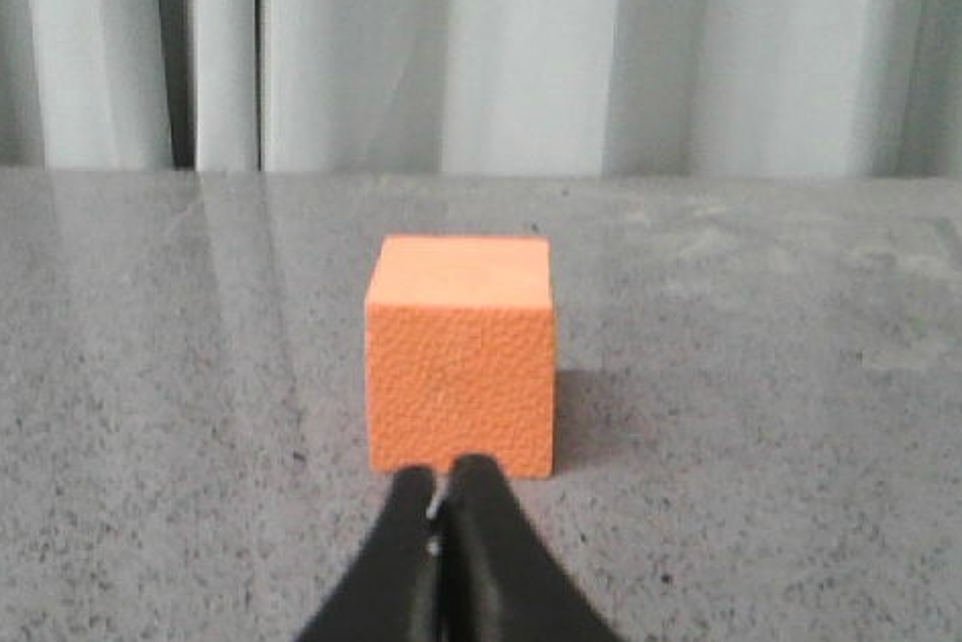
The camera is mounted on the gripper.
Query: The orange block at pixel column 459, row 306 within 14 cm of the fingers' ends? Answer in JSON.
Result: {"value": false}
